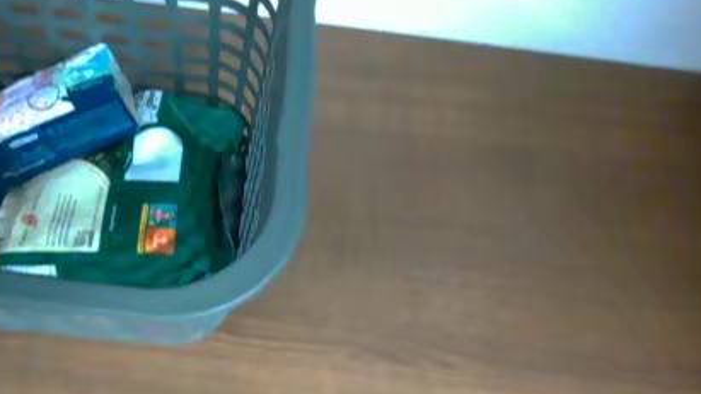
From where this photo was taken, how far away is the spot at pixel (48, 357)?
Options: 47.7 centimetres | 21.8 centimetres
47.7 centimetres
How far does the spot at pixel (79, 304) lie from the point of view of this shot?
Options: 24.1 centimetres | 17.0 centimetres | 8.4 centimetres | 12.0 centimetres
24.1 centimetres
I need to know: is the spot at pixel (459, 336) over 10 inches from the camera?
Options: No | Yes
Yes
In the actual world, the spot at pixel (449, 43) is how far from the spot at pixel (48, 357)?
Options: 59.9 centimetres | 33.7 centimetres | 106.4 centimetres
59.9 centimetres
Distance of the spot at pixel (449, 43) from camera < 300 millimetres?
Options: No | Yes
No
